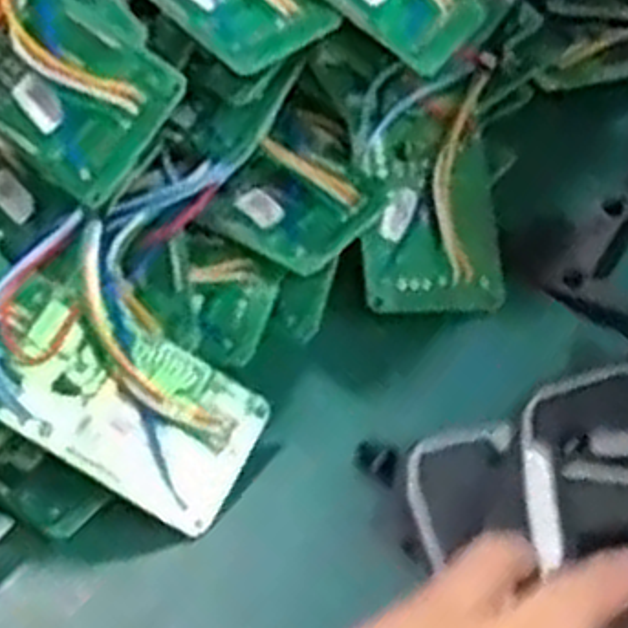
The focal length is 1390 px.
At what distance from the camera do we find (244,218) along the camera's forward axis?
1.565 feet

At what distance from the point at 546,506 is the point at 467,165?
157mm

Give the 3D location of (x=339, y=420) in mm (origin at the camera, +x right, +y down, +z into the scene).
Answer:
(9, 35, 456)

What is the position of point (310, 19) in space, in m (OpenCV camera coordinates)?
(-0.001, -0.097, 0.463)

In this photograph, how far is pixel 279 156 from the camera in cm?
49.2

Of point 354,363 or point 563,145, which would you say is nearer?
point 354,363

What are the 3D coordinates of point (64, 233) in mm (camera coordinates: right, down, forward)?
(-77, -25, 444)

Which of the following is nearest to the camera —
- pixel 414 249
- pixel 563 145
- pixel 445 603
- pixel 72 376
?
pixel 445 603

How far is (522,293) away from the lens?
0.481 metres

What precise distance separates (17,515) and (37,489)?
10 mm

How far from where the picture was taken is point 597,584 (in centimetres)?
34.7

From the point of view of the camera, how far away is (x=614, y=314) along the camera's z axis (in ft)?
1.537

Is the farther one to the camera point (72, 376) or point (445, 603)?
point (72, 376)

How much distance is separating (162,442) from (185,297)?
5.5 cm

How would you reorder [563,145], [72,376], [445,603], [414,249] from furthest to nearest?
[563,145]
[414,249]
[72,376]
[445,603]

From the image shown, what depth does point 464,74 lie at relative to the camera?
49.8 cm

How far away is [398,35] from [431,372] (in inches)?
4.45

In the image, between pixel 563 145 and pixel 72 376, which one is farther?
pixel 563 145

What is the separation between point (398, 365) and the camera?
468mm

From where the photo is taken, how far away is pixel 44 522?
1.415 ft

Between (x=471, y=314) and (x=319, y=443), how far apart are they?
0.073m

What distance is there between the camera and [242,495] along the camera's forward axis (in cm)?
43.3

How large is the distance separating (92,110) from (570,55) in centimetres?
20.4
